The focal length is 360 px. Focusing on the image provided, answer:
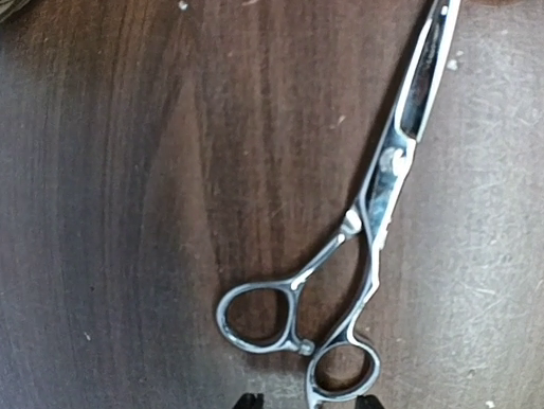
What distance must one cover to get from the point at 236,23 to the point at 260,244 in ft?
0.235

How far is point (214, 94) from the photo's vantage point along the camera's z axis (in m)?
0.109

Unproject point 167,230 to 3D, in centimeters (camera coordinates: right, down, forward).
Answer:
(-3.5, 0.8, 11.6)

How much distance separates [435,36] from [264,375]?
126mm

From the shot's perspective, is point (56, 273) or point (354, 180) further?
point (56, 273)

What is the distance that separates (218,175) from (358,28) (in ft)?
0.208

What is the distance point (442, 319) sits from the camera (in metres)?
0.102

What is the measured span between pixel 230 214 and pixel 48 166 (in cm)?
8.0

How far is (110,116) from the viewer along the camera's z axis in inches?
4.57

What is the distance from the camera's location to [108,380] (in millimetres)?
128

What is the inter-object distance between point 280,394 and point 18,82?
0.167 meters

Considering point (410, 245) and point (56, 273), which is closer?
point (410, 245)

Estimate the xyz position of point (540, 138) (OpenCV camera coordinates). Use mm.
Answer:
(86, -23, 91)

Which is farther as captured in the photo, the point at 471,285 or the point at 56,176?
the point at 56,176

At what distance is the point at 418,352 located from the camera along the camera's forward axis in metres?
0.105

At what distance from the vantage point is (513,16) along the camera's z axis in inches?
3.49

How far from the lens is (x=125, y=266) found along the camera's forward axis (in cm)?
12.0

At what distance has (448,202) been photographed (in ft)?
0.325

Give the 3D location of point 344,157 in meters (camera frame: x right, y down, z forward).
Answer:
(0.021, -0.014, 0.104)

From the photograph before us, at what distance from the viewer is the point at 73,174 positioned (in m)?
0.121

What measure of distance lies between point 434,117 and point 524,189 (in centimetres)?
3.8
